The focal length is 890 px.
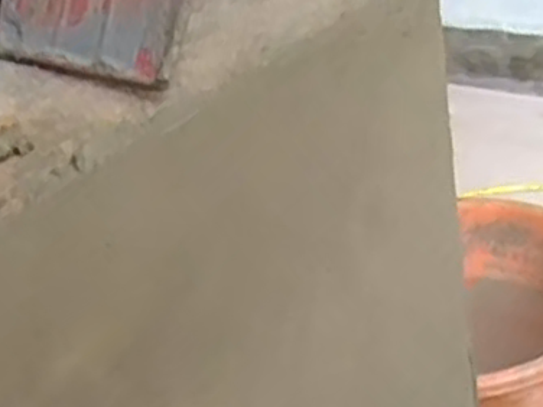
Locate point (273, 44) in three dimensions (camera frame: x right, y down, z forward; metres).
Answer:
(0.002, -0.061, 0.341)

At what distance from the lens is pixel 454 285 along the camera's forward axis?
485 mm

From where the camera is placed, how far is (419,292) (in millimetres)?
461

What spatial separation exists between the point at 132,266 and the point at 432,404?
272 mm

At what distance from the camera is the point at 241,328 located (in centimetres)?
34.6

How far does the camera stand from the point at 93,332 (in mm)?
288

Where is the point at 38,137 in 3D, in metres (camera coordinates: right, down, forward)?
(-0.072, -0.021, 0.292)

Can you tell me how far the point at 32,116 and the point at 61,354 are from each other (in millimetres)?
80

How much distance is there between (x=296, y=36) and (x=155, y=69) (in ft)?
0.226

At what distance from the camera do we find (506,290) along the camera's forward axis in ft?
2.995

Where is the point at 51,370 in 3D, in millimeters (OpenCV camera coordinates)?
(-65, 50, 277)

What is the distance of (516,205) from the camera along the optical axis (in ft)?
2.907

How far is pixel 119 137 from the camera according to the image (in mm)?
282

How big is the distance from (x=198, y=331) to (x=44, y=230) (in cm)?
8.3

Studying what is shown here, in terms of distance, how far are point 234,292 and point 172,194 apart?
0.057 meters

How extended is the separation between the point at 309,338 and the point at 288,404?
3.0cm

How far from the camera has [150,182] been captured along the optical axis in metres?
0.289

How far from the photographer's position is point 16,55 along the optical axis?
1.112ft
